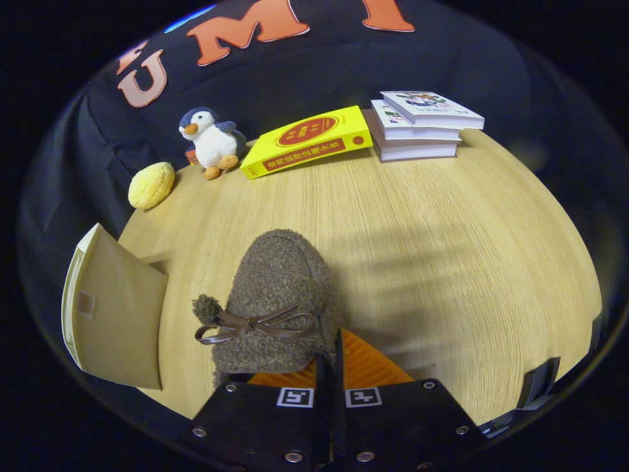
what is distance between the light wooden table at 427,217 and the small plush penguin at 209,139
(a) 0.510 m
(b) 0.220 m
(c) 0.335 m
Answer: a
For the log: distance between point 246,228 and point 162,318?
(a) 0.944 m
(b) 1.894 m
(c) 0.471 m
(d) 0.235 m
Answer: d
Could you estimate how far the light wooden table at 427,217 is from the camera?
(a) 0.503 m
(b) 0.257 m
Answer: b
